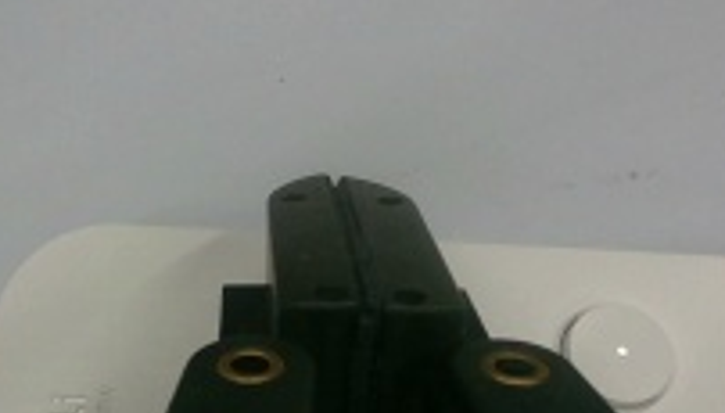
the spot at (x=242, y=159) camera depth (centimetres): 16
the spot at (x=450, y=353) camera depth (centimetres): 8
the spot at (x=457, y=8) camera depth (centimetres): 19
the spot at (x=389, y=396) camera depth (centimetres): 8
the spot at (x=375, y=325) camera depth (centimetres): 8
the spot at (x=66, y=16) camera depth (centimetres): 18
